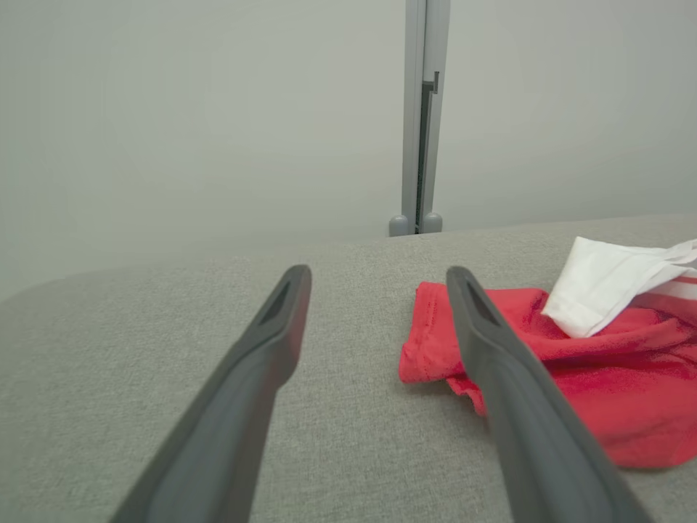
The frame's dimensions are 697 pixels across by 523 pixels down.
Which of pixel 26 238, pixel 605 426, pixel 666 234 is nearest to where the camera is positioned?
pixel 605 426

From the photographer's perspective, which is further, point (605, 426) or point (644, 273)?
point (644, 273)

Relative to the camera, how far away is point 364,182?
26.12 inches

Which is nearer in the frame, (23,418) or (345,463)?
(345,463)

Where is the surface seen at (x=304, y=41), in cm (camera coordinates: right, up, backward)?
(-6.7, 33.5, -53.4)

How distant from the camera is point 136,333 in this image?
0.985 feet

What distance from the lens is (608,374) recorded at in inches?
7.26

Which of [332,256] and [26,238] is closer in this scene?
[332,256]

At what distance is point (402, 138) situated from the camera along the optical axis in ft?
2.032

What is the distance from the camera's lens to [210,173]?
64.5 centimetres

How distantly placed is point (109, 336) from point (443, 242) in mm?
317

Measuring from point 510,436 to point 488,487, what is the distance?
0.479 feet

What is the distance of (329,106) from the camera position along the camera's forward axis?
0.587m

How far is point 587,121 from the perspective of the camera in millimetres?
605

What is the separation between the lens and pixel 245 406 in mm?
68

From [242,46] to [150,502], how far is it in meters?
0.615

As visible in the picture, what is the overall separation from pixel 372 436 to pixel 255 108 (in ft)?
1.787

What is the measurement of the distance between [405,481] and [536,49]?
0.650 m

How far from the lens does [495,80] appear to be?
56.7cm

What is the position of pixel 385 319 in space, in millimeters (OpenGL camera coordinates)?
(29, -46, -277)

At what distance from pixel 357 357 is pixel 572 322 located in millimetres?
139

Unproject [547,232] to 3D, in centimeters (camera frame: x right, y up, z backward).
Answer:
(23.0, 3.4, -38.9)

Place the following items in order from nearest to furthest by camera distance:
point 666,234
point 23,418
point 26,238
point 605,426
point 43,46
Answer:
1. point 605,426
2. point 23,418
3. point 666,234
4. point 43,46
5. point 26,238
